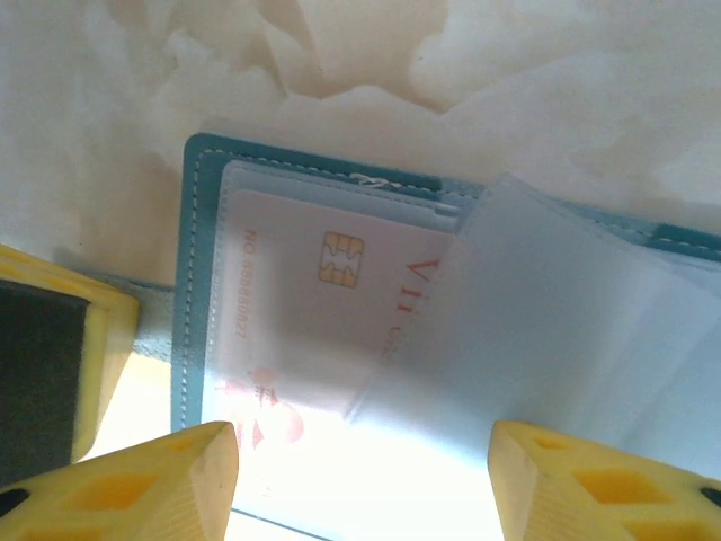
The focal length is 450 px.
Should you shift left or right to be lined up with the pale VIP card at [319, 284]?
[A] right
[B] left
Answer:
[B]
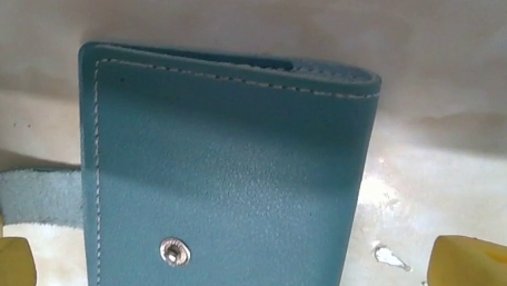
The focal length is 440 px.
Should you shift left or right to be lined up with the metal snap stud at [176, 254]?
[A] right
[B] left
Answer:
[B]
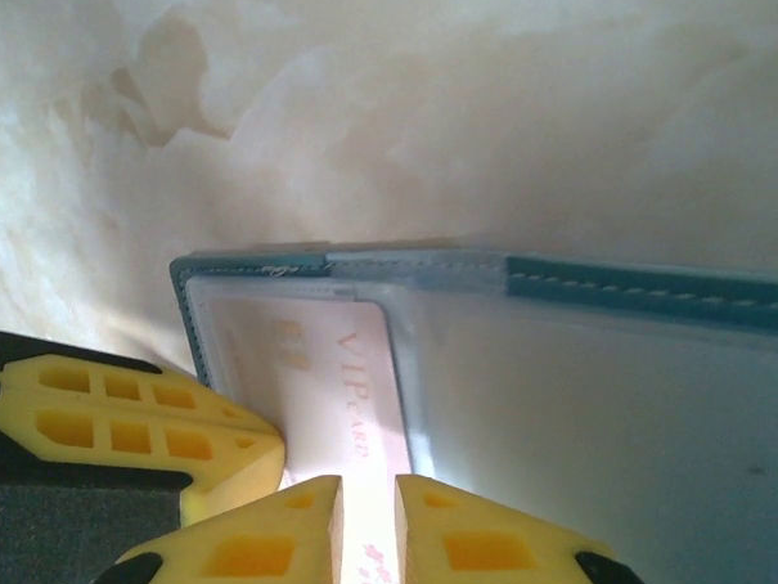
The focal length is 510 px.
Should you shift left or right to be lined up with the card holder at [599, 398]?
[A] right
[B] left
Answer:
[A]
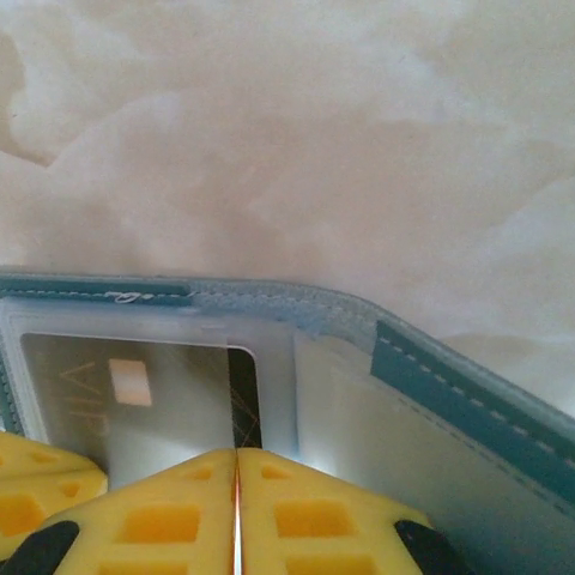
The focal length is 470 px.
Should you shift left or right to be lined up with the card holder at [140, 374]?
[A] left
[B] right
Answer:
[A]
